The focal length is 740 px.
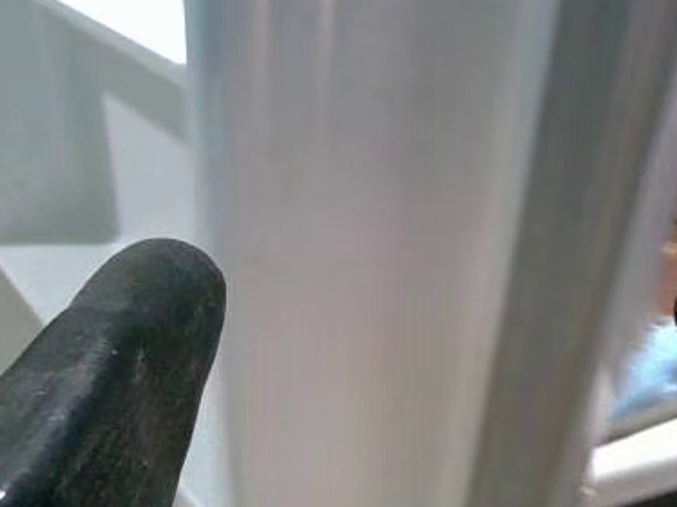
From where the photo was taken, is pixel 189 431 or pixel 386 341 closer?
pixel 189 431

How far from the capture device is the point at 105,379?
0.225 ft

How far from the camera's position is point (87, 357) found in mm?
70

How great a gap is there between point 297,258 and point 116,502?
106 mm

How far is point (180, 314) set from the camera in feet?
0.282

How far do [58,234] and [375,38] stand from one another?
1.363ft

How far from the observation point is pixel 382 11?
15.4 cm

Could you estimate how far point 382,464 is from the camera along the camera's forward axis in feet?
0.747

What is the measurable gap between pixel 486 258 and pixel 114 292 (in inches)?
5.07

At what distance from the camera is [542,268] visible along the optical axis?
19.1 centimetres

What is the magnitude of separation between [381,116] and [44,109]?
0.378 metres

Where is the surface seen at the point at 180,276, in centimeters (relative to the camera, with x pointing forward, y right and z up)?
(9.1, -1.9, -0.3)

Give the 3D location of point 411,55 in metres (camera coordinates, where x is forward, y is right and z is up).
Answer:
(0.160, 0.016, 0.044)

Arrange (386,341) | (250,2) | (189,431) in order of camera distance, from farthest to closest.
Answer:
(386,341) > (250,2) > (189,431)

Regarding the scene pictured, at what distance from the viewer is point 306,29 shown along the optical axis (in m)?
0.148

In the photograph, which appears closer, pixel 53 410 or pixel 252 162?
pixel 53 410

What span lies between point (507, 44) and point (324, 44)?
46 millimetres

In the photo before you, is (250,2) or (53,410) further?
(250,2)

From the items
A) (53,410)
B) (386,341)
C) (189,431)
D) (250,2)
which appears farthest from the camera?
(386,341)

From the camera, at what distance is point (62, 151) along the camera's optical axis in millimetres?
491

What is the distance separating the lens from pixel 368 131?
0.162 metres

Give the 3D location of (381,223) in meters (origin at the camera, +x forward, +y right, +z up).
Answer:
(0.176, 0.010, 0.007)

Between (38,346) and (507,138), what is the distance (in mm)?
132
